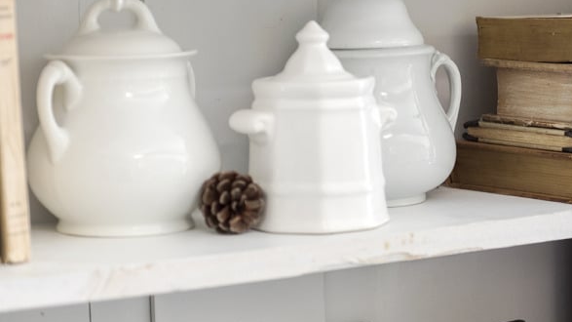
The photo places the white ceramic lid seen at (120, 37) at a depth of 1.58 metres.
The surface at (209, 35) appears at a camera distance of 1.73 metres.
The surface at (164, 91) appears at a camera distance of 1.59 metres.
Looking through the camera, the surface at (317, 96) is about 1.58 metres away.
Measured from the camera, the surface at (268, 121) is 1.59 metres away.
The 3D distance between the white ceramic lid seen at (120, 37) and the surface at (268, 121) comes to 0.13 metres.
